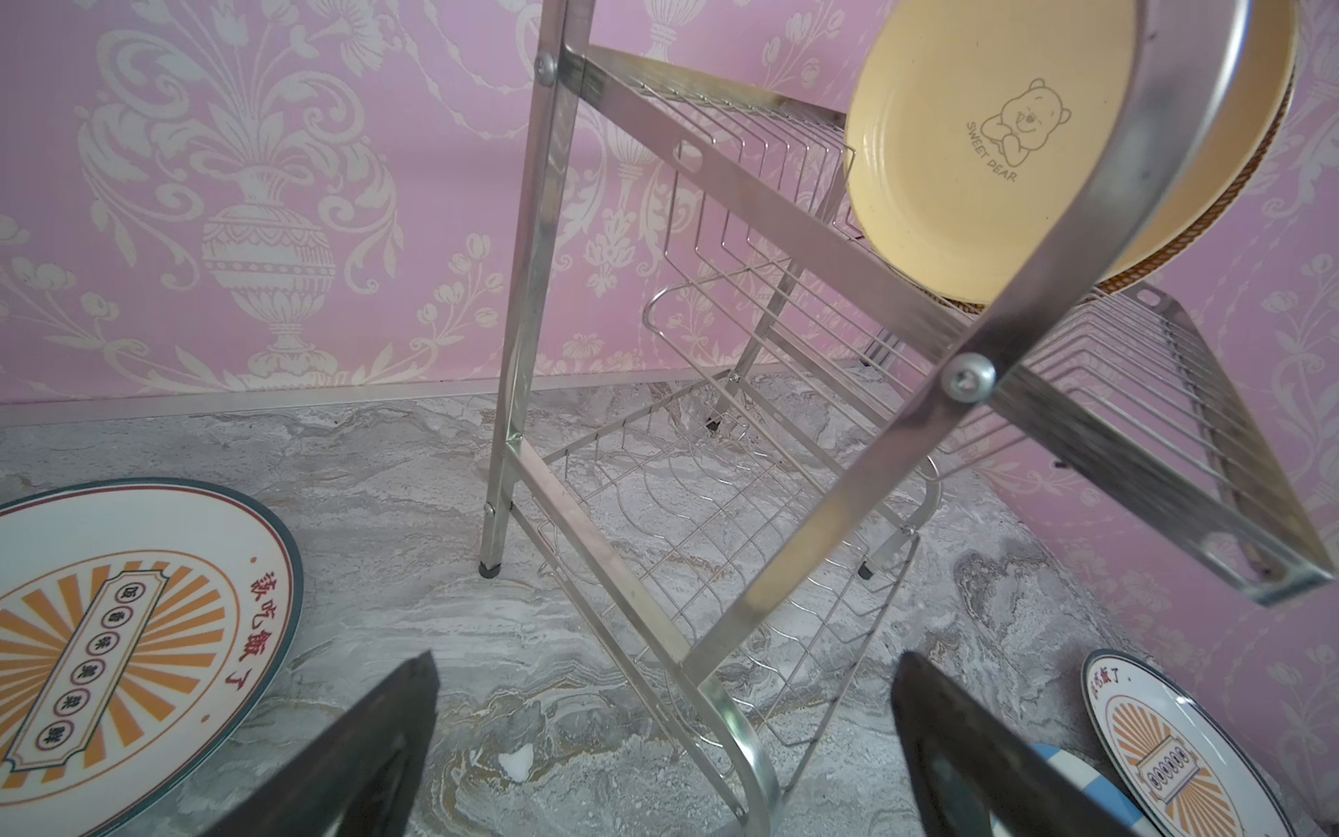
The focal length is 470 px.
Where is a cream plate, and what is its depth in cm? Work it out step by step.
Location: (150, 573)
Opposite edges: (151, 480), (151, 801)
Size in the image = 801 - 480 = 321 px
Real size: about 18.5 cm
Depth = focal length * real size / size in the image = 470 * 18.5 / 321 = 27.1 cm
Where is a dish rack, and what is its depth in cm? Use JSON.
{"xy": [722, 524], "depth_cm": 48.9}
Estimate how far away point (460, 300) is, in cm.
46.2
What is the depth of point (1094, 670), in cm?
50.0
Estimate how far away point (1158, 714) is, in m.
0.498
